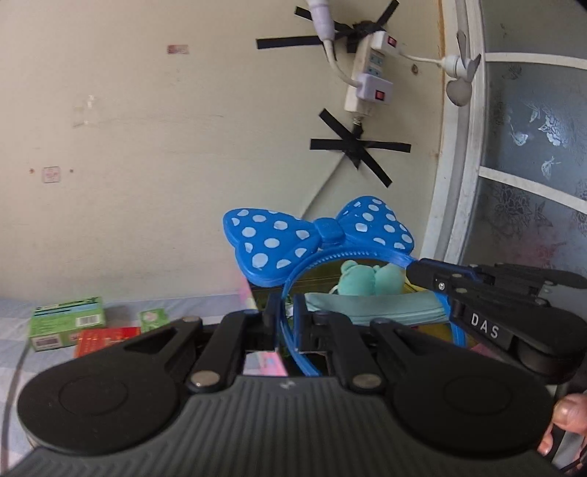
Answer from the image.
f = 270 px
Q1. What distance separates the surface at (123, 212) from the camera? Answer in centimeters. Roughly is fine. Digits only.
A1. 35

